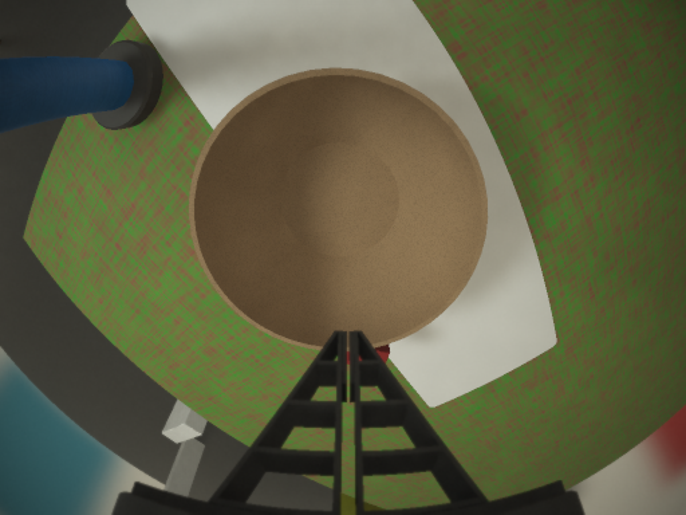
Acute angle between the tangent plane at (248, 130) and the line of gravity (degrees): 26 deg
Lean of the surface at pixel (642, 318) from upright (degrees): 90 deg
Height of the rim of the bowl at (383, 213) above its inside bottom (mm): 74 millimeters
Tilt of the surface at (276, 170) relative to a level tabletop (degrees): 35 deg
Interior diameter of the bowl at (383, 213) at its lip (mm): 202 millimeters
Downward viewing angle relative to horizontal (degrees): 64 deg
